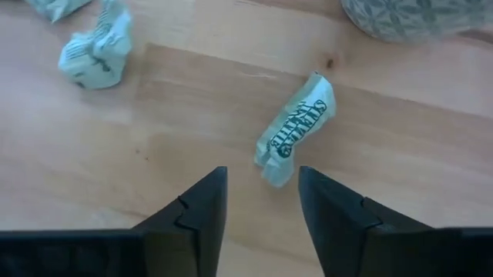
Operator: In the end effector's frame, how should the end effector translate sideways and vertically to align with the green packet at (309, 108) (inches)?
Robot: 0.7 inches right and 1.1 inches up
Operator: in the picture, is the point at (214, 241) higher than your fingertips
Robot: no
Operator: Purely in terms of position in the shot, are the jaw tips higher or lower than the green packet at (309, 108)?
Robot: lower
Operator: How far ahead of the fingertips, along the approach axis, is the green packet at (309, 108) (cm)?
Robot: 1.5 centimeters
